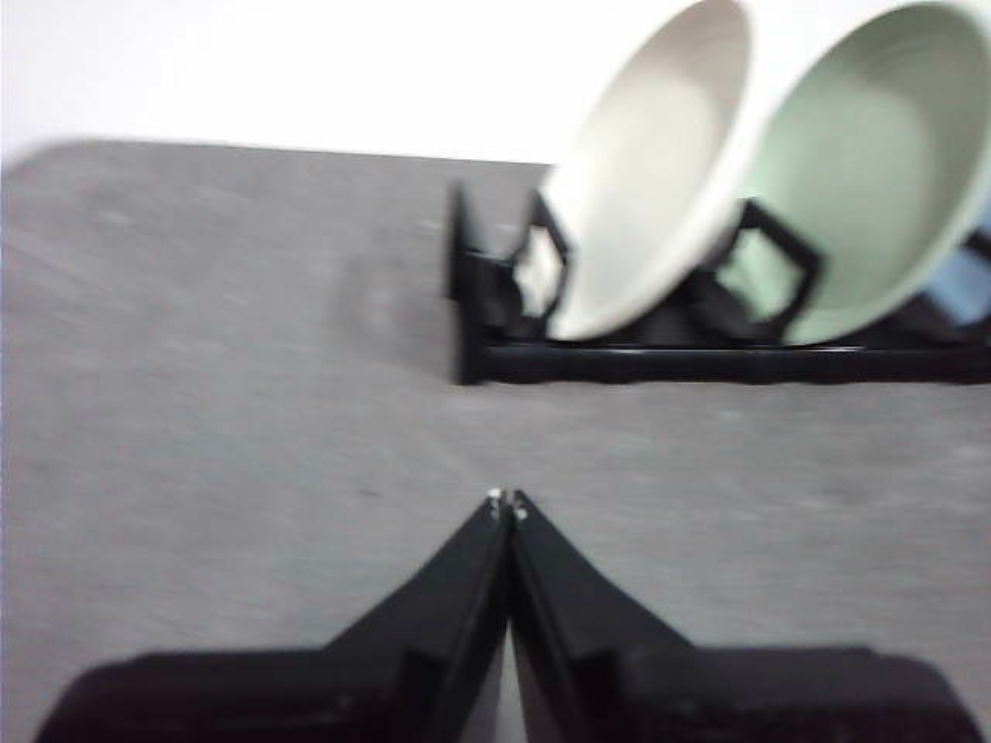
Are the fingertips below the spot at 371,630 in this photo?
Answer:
no
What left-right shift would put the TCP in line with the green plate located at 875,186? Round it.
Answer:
22 cm to the right
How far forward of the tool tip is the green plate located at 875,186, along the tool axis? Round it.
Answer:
32 cm
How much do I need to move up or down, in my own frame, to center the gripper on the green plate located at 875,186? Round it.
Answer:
3 cm up
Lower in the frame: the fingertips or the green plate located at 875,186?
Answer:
the fingertips
